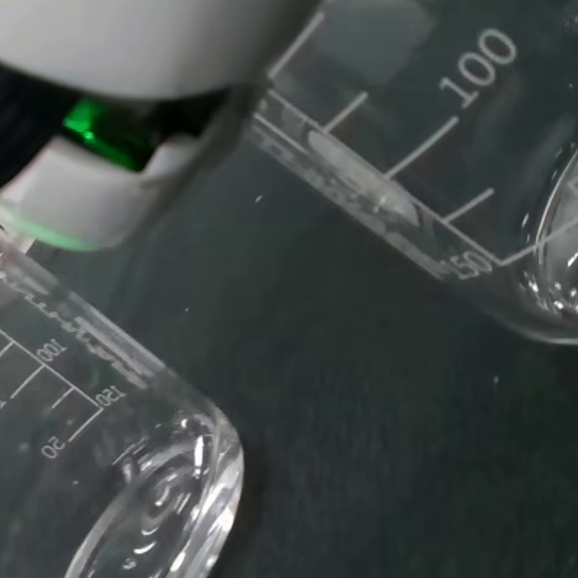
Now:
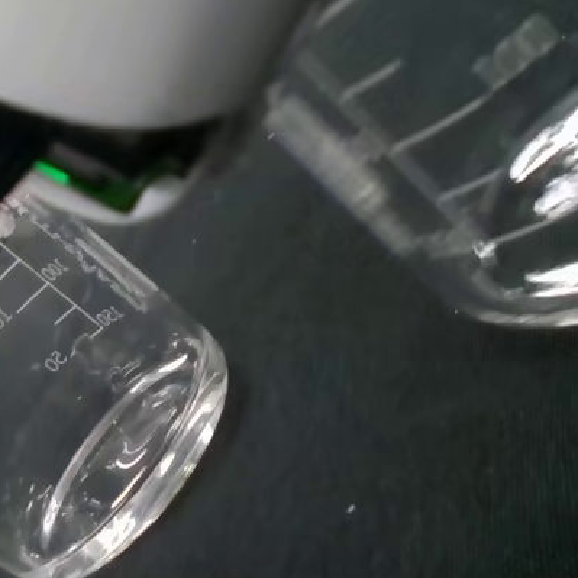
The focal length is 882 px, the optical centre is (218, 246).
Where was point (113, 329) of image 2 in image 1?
[114, 409]
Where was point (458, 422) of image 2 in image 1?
[523, 502]
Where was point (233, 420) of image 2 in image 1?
[256, 503]
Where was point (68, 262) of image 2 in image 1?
[67, 342]
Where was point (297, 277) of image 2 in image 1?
[309, 344]
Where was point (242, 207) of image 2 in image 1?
[237, 272]
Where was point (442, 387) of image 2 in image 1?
[497, 462]
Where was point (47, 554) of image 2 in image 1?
out of view
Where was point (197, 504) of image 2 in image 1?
out of view
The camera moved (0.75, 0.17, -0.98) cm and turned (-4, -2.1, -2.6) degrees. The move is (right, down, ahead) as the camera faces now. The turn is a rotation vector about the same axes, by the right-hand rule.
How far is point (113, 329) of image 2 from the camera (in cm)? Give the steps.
Match in image 1: (114, 409)
Lens distortion: small
Without the rotation = (114, 409) rotated by (4, 2.1, 2.6) degrees = (142, 341)
Parallax in x = 142 − 113 = 29 px
Pixels from centre = 142 − 218 = -76 px
Depth = (focal length × move right − pixels from centre × move ahead) ÷ parallax = (882 × 0.75 − (-76) × (-0.98)) ÷ 29 = (661.5 − 74.48) ÷ 29 = 587.02 ÷ 29 = 20.2 cm
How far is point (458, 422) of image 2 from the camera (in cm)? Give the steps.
Match in image 1: (523, 502)
Lens distortion: small
Without the rotation = (523, 502) rotated by (4, 2.1, 2.6) degrees = (543, 453)
Parallax in x = 543 − 458 = 85 px
Pixels from centre = 543 − 218 = 325 px
Depth = (focal length × move right − pixels from centre × move ahead) ÷ parallax = (882 × 0.75 − 325 × (-0.98)) ÷ 85 = (661.5 − (-318.5)) ÷ 85 = 980 ÷ 85 = 11.5 cm
